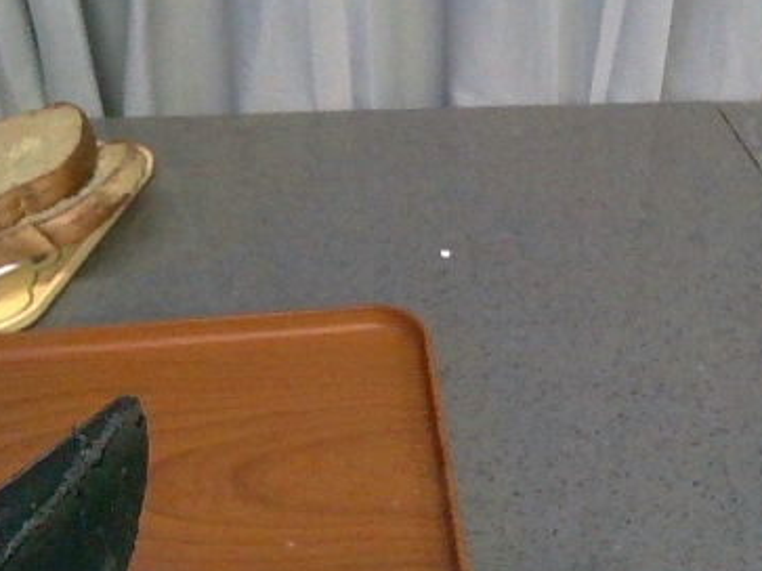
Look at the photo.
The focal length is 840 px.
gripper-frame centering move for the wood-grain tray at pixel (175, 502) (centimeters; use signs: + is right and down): (-12.1, 22.2)
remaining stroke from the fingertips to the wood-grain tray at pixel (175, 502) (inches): 7.4
